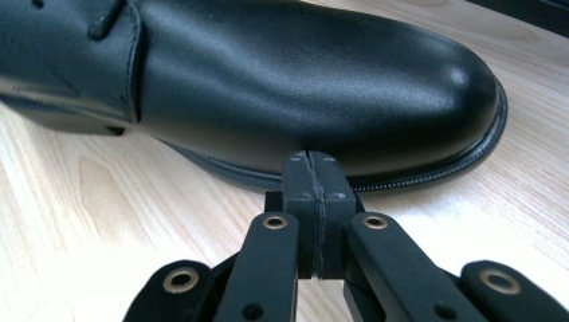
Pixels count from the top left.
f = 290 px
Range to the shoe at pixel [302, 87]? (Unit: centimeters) about 9.6 cm
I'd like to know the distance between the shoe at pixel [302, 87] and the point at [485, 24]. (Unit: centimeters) about 12.9 cm
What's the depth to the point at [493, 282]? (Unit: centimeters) about 5.6 cm
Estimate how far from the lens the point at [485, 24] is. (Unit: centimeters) about 15.6 cm
